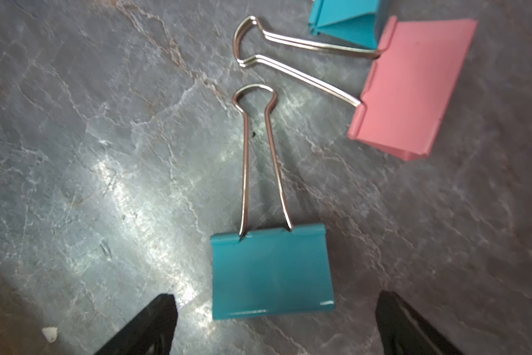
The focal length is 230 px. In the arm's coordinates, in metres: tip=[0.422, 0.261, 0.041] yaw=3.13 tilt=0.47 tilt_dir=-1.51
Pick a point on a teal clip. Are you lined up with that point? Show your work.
Teal clip: at (271, 259)
Going straight down, the gripper lands at: (274, 305)
Error right in the image ≈ -0.001 m
Error up in the image ≈ 0.017 m
Image right, in the arm's axes = (cos(yaw), sin(yaw)) = (cos(3.13), sin(3.13)) = (-1.000, 0.012)
Image up, in the arm's axes = (-sin(yaw), cos(yaw)) = (-0.012, -1.000)
Move = error right × image right + error up × image up = -0.001 × (-1.000, 0.012) + 0.017 × (-0.012, -1.000) = (0.001, -0.017) m
Target = tip + move = (0.422, 0.261) + (0.001, -0.017) = (0.423, 0.244) m
Length of the move = √(0.001² + (-0.017)²) = 0.017 m
Lined up (within 0.02 m)? 0.017 < 0.02, so yes
